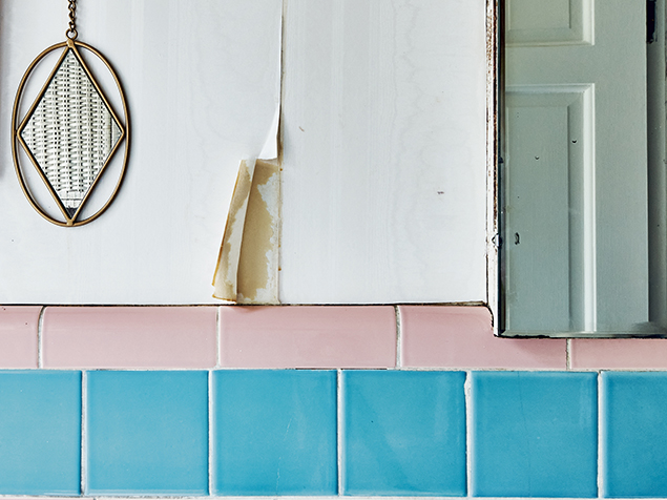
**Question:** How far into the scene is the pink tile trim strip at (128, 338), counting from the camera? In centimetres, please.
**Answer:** About 95.0 cm

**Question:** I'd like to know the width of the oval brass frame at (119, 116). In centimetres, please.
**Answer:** About 10.2 cm

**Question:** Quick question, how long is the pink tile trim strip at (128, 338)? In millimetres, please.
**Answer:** About 149 mm

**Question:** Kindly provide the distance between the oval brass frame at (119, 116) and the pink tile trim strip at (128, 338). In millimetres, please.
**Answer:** About 194 mm

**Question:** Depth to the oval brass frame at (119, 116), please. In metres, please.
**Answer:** About 0.968 m

